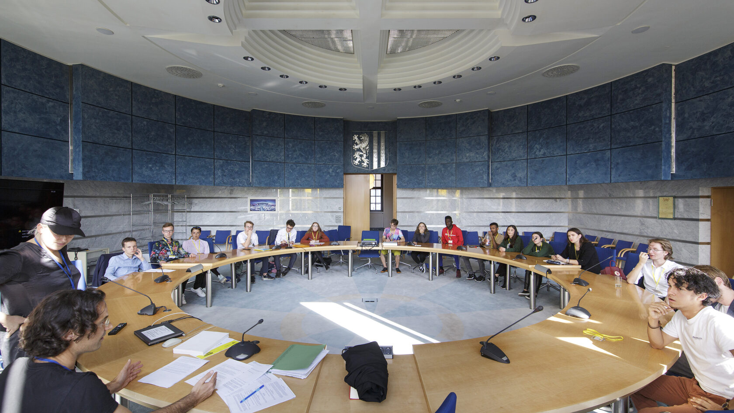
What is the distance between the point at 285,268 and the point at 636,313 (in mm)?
5952

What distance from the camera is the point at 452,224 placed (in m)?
6.88

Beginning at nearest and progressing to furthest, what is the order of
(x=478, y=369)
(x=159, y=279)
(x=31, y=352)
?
(x=31, y=352) → (x=478, y=369) → (x=159, y=279)

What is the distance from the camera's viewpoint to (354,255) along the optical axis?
8164mm

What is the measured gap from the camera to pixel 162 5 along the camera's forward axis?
11.5ft

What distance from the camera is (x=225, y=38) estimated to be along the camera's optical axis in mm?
4441

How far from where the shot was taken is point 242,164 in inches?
308

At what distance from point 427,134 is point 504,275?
167 inches

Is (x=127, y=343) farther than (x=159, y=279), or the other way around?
(x=159, y=279)

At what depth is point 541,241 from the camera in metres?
5.26

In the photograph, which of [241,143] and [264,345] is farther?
[241,143]

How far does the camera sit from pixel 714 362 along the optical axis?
1741 millimetres

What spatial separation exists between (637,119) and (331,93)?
5.74 metres

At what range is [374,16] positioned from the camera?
3984 mm

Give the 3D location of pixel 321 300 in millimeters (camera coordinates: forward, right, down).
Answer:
(5117, -765, 1567)

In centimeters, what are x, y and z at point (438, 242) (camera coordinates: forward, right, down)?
(744, 174, 88)

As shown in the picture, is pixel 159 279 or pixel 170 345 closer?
pixel 170 345

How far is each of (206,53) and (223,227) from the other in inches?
191

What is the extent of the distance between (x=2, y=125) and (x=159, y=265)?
2756 mm

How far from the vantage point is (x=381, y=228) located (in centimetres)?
1380

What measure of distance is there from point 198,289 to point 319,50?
490cm

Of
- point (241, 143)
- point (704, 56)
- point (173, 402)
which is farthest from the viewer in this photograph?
point (241, 143)

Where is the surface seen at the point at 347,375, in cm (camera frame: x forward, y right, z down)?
(161, -10, 89)
